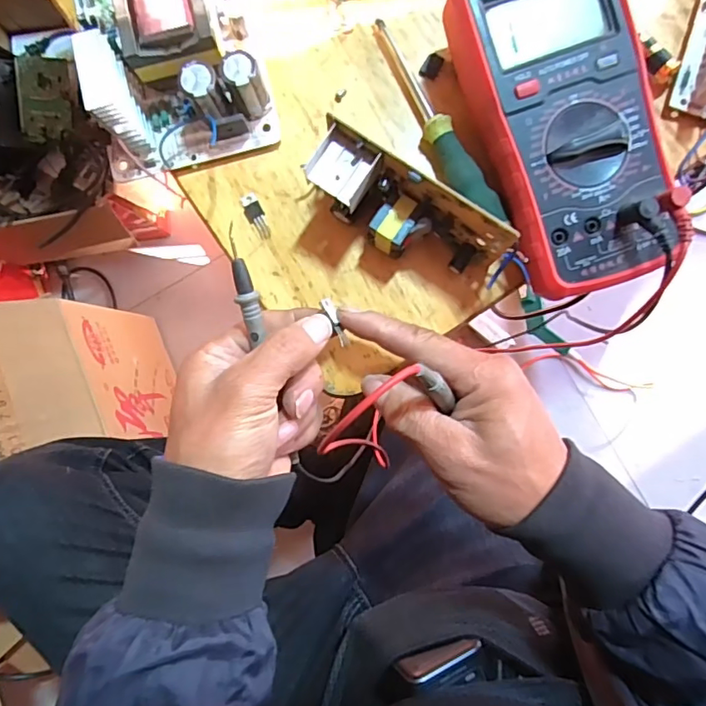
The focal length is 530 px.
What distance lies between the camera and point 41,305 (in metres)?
0.59

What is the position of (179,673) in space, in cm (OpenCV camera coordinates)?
(-7.8, 14.4, 23.9)

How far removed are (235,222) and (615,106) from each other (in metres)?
0.23

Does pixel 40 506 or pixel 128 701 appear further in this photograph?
pixel 40 506

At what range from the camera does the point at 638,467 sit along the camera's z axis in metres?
0.86

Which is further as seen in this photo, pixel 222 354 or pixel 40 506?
pixel 40 506

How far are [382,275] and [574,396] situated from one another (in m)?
0.64

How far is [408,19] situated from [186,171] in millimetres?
170

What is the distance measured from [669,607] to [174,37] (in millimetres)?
395

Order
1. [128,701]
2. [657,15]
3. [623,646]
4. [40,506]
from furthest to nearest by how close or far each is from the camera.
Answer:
[40,506] > [657,15] > [623,646] > [128,701]

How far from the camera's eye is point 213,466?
0.843 ft

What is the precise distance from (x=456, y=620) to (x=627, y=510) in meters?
0.15

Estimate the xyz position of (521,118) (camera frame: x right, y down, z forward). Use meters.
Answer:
(0.091, -0.127, 0.288)

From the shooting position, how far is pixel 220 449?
0.847 ft

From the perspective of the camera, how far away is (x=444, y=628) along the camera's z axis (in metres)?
0.36

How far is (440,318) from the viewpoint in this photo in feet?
1.09

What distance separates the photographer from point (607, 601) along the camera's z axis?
0.28 meters

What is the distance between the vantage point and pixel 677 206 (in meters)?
0.27

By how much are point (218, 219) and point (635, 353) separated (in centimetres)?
74.4

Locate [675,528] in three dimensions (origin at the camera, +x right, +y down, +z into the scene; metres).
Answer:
(0.173, 0.094, 0.286)

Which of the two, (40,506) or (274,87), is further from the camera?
(40,506)

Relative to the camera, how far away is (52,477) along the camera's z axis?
0.44 m

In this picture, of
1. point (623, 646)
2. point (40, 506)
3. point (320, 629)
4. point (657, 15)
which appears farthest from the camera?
point (320, 629)
